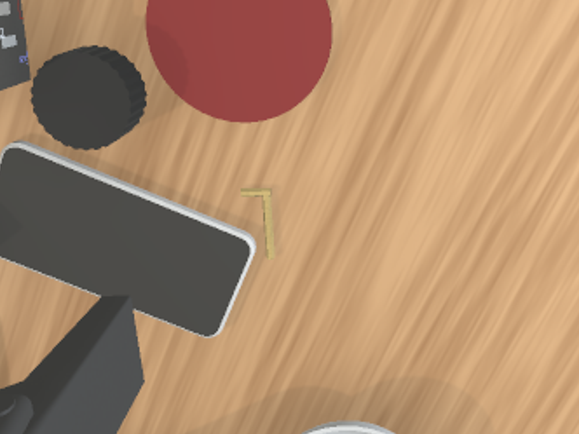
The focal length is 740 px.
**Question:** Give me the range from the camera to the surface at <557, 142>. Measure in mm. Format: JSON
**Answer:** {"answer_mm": 378}

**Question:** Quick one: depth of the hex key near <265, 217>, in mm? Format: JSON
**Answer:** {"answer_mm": 410}

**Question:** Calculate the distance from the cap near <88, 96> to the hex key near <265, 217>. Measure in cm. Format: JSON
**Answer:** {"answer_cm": 10.9}

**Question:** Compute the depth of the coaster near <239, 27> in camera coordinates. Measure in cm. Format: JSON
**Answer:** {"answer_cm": 37.7}

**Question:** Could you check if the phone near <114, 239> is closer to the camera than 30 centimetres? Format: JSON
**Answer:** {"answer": false}

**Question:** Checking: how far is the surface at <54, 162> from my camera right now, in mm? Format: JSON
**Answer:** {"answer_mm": 411}

